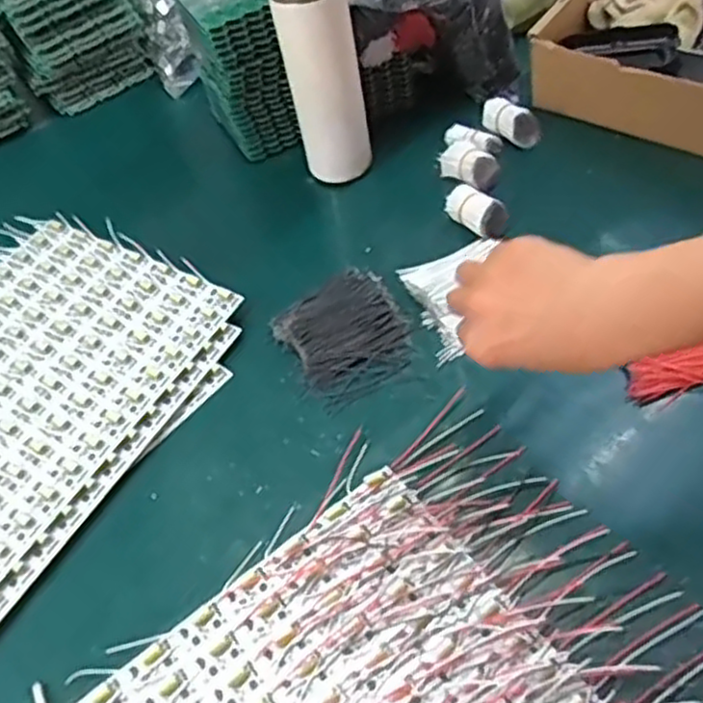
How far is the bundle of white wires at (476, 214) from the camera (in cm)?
66.7
